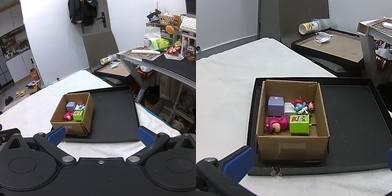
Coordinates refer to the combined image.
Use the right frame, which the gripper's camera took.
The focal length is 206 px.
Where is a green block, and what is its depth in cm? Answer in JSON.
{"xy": [299, 124], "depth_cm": 51.1}
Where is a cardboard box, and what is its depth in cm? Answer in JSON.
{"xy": [293, 149], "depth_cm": 43.3}
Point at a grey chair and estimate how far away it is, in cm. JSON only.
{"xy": [304, 5], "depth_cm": 115.0}
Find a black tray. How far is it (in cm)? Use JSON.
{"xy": [357, 124], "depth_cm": 61.5}
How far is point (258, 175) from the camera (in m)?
0.43
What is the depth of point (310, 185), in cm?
44.0
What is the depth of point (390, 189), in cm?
45.1
